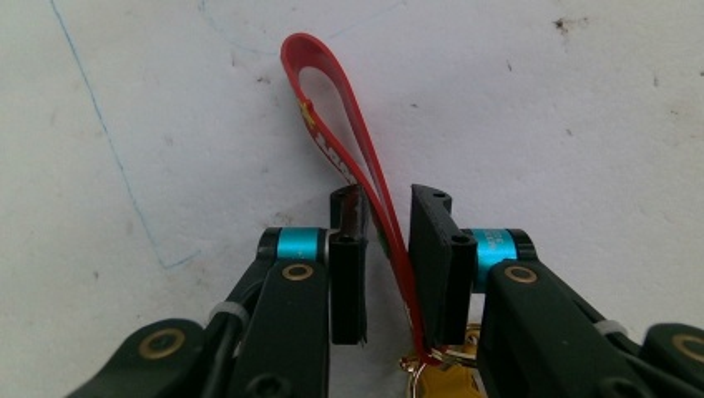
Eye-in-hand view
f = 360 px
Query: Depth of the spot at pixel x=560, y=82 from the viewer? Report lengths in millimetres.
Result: 130
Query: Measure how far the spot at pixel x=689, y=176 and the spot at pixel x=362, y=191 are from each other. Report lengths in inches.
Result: 4.5
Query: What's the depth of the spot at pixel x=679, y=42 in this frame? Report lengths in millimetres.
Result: 132
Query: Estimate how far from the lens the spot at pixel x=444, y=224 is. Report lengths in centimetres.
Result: 8.0
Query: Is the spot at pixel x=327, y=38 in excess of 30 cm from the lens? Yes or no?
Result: no
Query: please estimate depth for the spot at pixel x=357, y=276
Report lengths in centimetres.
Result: 7.8
